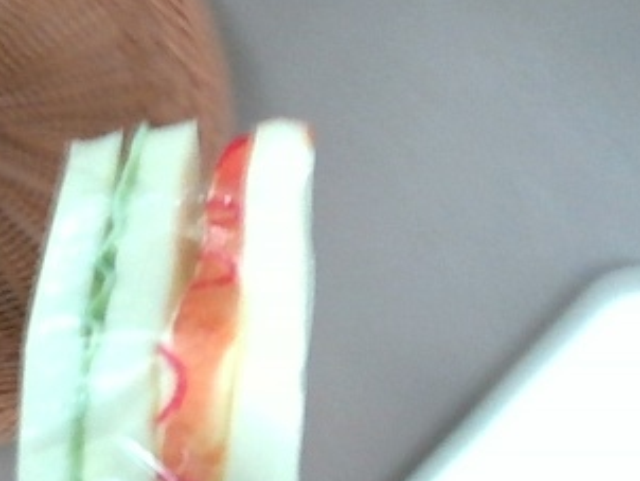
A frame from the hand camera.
how far away is the sandwich seen at (174, 431) from the camera in this shot
I'd say 132mm.

The spot at (117, 30) is how far from the sandwich seen at (174, 431)?
Somewhere around 292mm.

Relative to the camera, is the spot at (255, 420) farther off than the spot at (482, 327)?
Nope.

depth of the spot at (3, 196)
Approximately 397mm.

